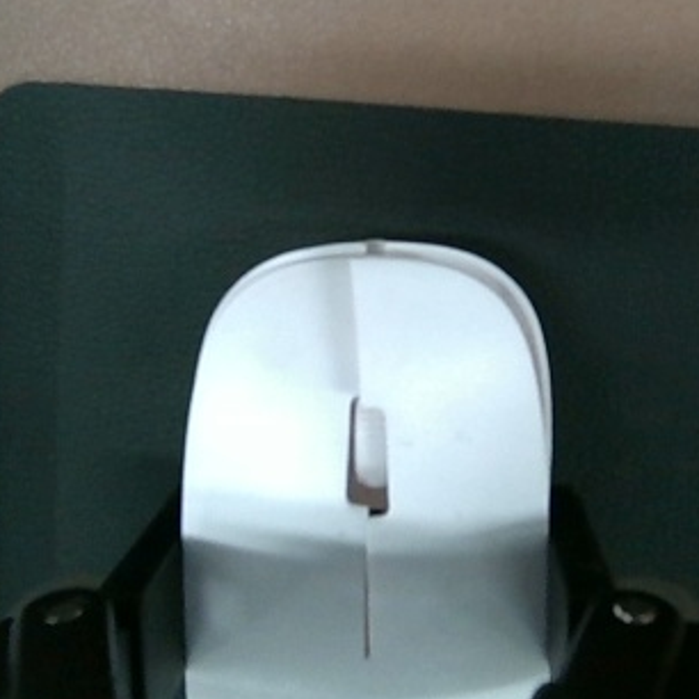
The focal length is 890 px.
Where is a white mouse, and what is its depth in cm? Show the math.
Position in the image: (364, 528)
Edge pixels: (181, 502), (547, 502)
Apparent size = 547 − 181 = 366 px
True size ≈ 5.4 cm
Distance from the camera = focal length × true size ÷ apparent size = 890 × 5.4 ÷ 366 = 13.1 cm
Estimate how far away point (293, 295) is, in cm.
13.3
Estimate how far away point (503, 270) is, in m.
0.158
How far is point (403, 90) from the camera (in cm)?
15.4
